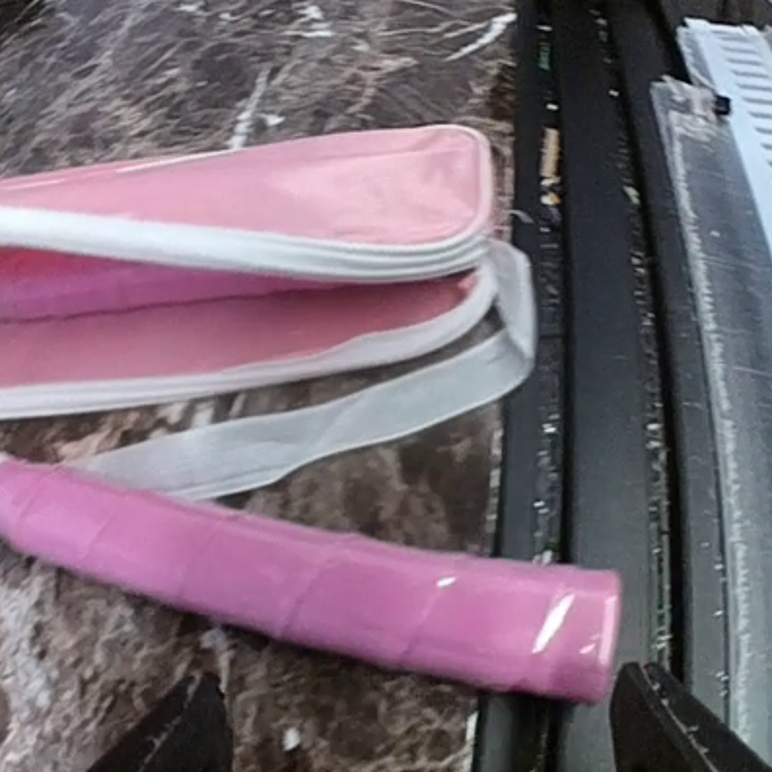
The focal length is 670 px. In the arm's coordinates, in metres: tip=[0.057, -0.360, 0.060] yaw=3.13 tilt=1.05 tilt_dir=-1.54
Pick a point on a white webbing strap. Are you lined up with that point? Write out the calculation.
White webbing strap: pixel (240, 456)
Spot straight below the gripper: (443, 727)
Error right in the picture ≈ -0.054 m
Error up in the picture ≈ 0.072 m
Picture right, in the arm's axes = (cos(yaw), sin(yaw)) = (cos(3.13), sin(3.13)) = (-1.000, 0.012)
Picture up, in the arm's axes = (-sin(yaw), cos(yaw)) = (-0.012, -1.000)
Move = error right · picture right + error up · picture up = -0.054 · (-1.000, 0.012) + 0.072 · (-0.012, -1.000) = (0.053, -0.073) m
Goal = tip + move = (0.057, -0.360) + (0.053, -0.073) = (0.110, -0.433) m
Distance to move = √(0.053² + (-0.073)²) = 0.090 m
Lined up (within 0.02 m)? 0.090 ≥ 0.02, so no
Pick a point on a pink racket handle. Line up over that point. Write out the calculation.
Pink racket handle: pixel (491, 623)
Spot straight below the gripper: (443, 727)
Error right in the picture ≈ 0.012 m
Error up in the picture ≈ 0.019 m
Picture right, in the arm's axes = (cos(yaw), sin(yaw)) = (cos(3.13), sin(3.13)) = (-1.000, 0.012)
Picture up, in the arm's axes = (-sin(yaw), cos(yaw)) = (-0.012, -1.000)
Move = error right · picture right + error up · picture up = 0.012 · (-1.000, 0.012) + 0.019 · (-0.012, -1.000) = (-0.012, -0.019) m
Goal = tip + move = (0.057, -0.360) + (-0.012, -0.019) = (0.045, -0.379) m
Distance to move = √((-0.012)² + (-0.019)²) = 0.022 m
Lined up before moving (within 0.02 m)? 0.022 ≥ 0.02, so no
